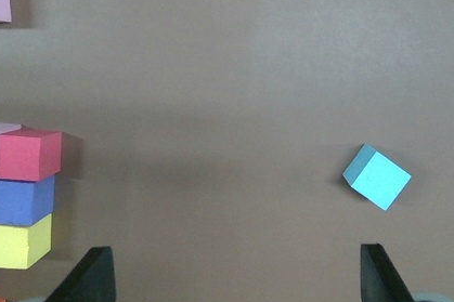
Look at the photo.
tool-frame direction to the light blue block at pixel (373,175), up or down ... down
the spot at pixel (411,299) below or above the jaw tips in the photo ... below
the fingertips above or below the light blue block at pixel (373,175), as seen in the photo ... below
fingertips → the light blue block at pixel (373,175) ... 42.1 centimeters
